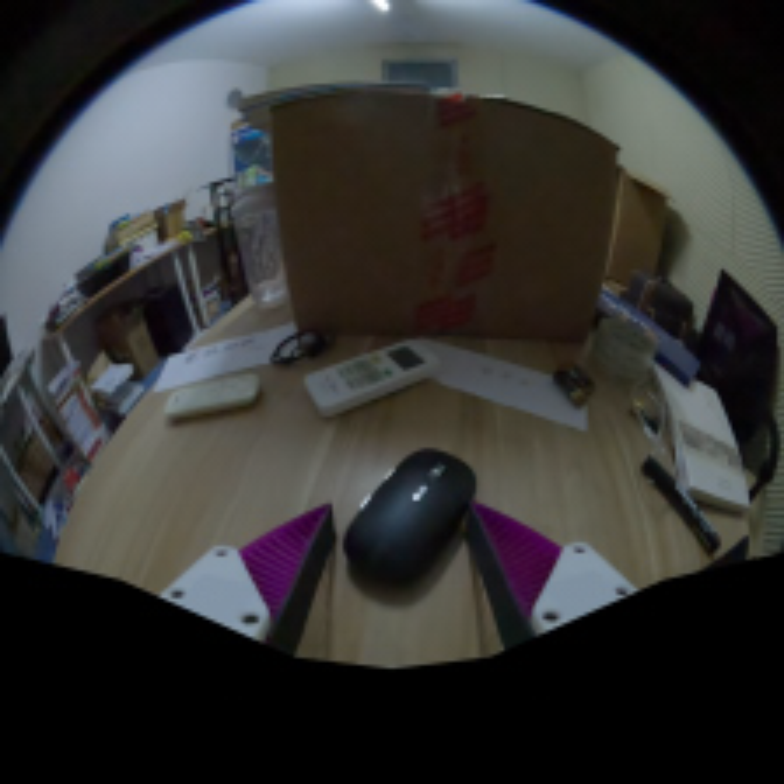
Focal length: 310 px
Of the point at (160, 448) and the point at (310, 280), the point at (310, 280) is higher.
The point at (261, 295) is 27 mm above the table.
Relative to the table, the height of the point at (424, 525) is 27 mm.
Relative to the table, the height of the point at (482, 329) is 16 mm.
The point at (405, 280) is 77 mm above the table.
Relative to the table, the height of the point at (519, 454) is 0 mm.
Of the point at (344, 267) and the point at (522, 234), the point at (522, 234) is higher.
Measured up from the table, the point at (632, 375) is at 15 mm.
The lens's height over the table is 193 mm.
